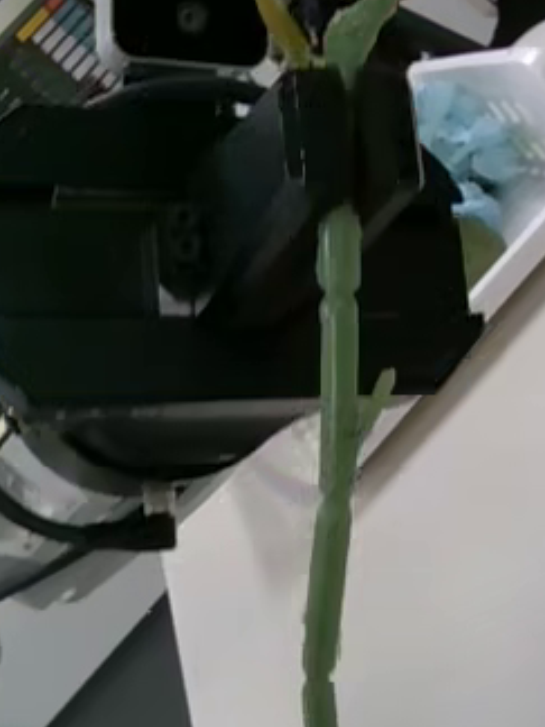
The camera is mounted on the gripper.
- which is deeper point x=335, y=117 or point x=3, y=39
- point x=3, y=39
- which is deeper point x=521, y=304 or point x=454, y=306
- point x=521, y=304
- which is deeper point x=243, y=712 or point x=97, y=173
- point x=243, y=712
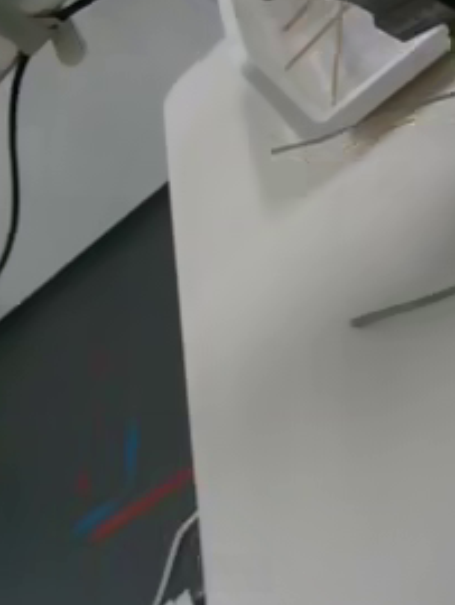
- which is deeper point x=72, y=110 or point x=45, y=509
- point x=72, y=110
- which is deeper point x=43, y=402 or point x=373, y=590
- point x=43, y=402
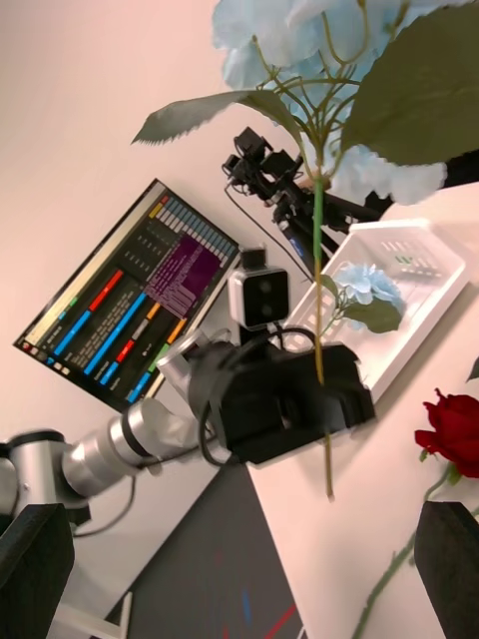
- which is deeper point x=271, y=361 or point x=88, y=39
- point x=88, y=39
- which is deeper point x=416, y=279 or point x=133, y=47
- point x=133, y=47
